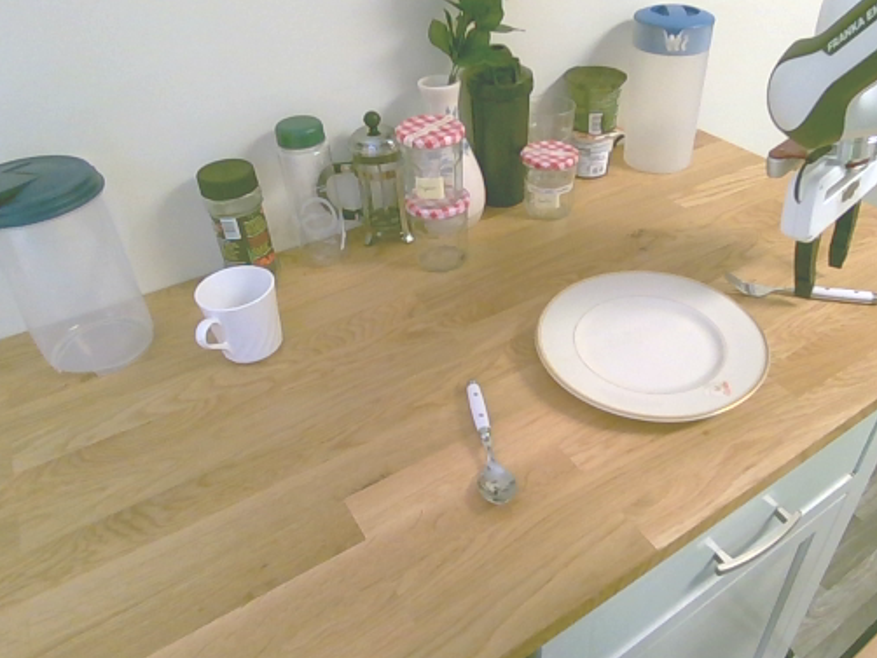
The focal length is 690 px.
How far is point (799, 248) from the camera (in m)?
0.800
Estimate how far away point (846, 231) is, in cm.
85.4
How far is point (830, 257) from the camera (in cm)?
88.5
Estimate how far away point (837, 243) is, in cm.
87.0
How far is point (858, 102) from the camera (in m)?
0.588
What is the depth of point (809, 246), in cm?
78.8
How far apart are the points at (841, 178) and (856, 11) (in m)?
0.259
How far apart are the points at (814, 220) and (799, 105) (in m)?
0.170
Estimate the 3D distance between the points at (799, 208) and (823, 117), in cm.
15.1
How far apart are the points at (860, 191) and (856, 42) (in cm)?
31.0
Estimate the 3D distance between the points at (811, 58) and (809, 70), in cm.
1.0
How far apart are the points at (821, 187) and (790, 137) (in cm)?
11.3
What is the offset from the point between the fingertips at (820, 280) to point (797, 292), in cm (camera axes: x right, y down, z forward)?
-3.9, 1.6, -2.4
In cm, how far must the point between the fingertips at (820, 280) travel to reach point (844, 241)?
5.6
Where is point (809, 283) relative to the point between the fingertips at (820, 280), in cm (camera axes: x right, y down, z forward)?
-3.3, 0.6, -4.5
